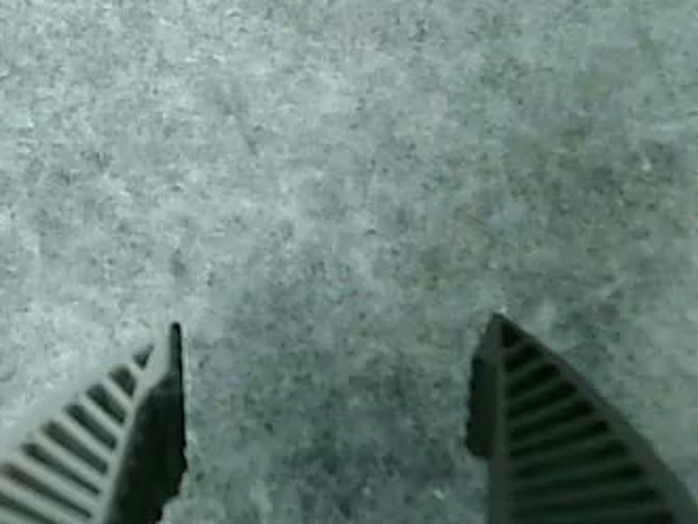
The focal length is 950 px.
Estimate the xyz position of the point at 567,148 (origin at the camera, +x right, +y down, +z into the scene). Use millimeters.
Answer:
(37, -20, 166)

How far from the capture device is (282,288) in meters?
0.158

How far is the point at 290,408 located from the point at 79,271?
0.041m

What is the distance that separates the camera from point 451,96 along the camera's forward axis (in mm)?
167

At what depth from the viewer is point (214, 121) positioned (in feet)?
0.535

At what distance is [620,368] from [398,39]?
0.067 meters

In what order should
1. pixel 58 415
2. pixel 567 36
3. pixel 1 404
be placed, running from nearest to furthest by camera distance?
1. pixel 58 415
2. pixel 1 404
3. pixel 567 36

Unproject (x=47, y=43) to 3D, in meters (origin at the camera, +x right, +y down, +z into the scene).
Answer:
(-0.054, -0.039, 0.164)

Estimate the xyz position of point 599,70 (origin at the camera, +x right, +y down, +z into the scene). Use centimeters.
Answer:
(4.4, -3.4, 17.0)

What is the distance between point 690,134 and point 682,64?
0.013 meters

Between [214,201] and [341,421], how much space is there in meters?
0.042

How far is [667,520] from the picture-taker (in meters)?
0.092

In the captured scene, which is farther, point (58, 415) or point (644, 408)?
point (644, 408)

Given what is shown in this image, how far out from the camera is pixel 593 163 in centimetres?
16.6

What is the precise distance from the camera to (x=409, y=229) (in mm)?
161

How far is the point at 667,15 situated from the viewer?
6.82 inches

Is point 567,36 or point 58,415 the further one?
point 567,36

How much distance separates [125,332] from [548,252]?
0.233 ft

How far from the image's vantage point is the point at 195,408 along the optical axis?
15.2 cm

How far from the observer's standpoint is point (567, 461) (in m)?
0.101

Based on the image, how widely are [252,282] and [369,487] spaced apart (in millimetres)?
37

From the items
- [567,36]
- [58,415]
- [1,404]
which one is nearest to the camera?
[58,415]

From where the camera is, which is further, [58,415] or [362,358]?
[362,358]
